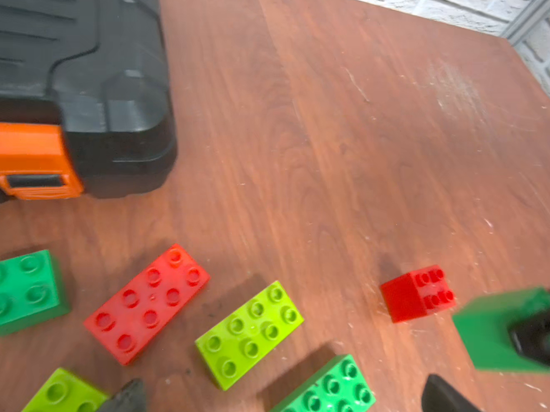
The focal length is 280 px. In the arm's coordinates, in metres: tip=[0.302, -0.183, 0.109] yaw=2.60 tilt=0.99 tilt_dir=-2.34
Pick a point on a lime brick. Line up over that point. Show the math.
Lime brick: at (253, 330)
Spot straight below the gripper: (236, 385)
Offset right in the picture ≈ 0.005 m
Offset up in the picture ≈ 0.029 m
Picture right, in the arm's axes = (cos(yaw), sin(yaw)) = (cos(2.60), sin(2.60)) = (-0.857, 0.516)
Picture up, in the arm's axes = (-sin(yaw), cos(yaw)) = (-0.516, -0.857)
Move = offset right × picture right + offset up × picture up = 0.005 × (-0.857, 0.516) + 0.029 × (-0.516, -0.857) = (-0.019, -0.022) m
Target = tip + move = (0.302, -0.183) + (-0.019, -0.022) = (0.283, -0.205) m
Distance to move = √((-0.019)² + (-0.022)²) = 0.029 m
Lined up before moving (within 0.02 m)? 0.029 ≥ 0.02, so no
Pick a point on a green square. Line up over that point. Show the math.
Green square: at (19, 292)
Spot straight below the gripper: (236, 385)
Offset right in the picture ≈ -0.121 m
Offset up in the picture ≈ 0.040 m
Picture right, in the arm's axes = (cos(yaw), sin(yaw)) = (cos(2.60), sin(2.60)) = (-0.857, 0.516)
Picture up, in the arm's axes = (-sin(yaw), cos(yaw)) = (-0.516, -0.857)
Move = offset right × picture right + offset up × picture up = -0.121 × (-0.857, 0.516) + 0.040 × (-0.516, -0.857) = (0.083, -0.097) m
Target = tip + move = (0.302, -0.183) + (0.083, -0.097) = (0.385, -0.280) m
Distance to move = √(0.083² + (-0.097)²) = 0.128 m
Lined up before moving (within 0.02 m)? 0.128 ≥ 0.02, so no
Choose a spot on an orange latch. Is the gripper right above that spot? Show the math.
Orange latch: at (19, 153)
Spot straight below the gripper: (236, 385)
Offset right in the picture ≈ -0.124 m
Offset up in the picture ≈ 0.093 m
Picture right, in the arm's axes = (cos(yaw), sin(yaw)) = (cos(2.60), sin(2.60)) = (-0.857, 0.516)
Picture up, in the arm's axes = (-sin(yaw), cos(yaw)) = (-0.516, -0.857)
Move = offset right × picture right + offset up × picture up = -0.124 × (-0.857, 0.516) + 0.093 × (-0.516, -0.857) = (0.058, -0.144) m
Target = tip + move = (0.302, -0.183) + (0.058, -0.144) = (0.360, -0.327) m
Distance to move = √(0.058² + (-0.144)²) = 0.155 m
Lined up (within 0.02 m)? 0.155 ≥ 0.02, so no
